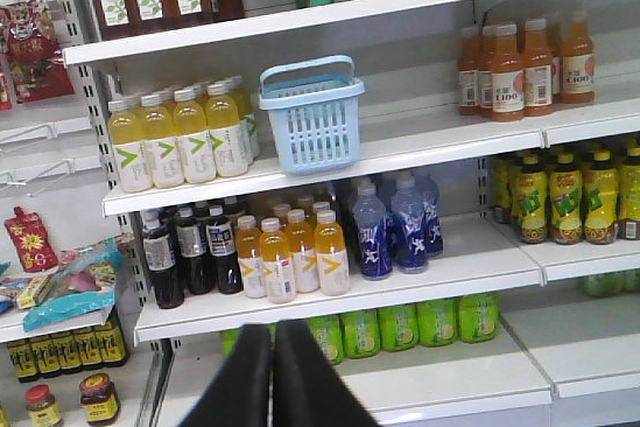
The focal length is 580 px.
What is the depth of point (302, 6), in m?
1.23
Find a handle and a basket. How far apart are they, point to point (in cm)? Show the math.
Handle: at (333, 60), depth ≈ 103.7 cm
Basket: at (313, 110), depth ≈ 105.2 cm
Difference in the image plane ≈ 9.4 cm
Depth difference = 105.2 - 103.7 = 1.5 cm
Straight-line distance = sqrt(difference in the image plane^2 + depth difference^2) = sqrt(9.4^2 + 1.5^2) = 9.5 cm
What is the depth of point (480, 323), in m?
1.42
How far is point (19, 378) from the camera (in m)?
1.59
